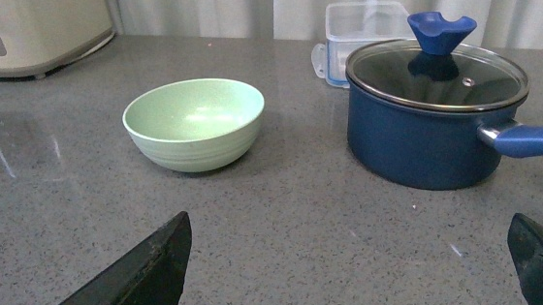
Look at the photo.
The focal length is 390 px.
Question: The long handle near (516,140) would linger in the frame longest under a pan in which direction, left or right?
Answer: Right

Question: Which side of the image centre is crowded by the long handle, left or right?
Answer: Right

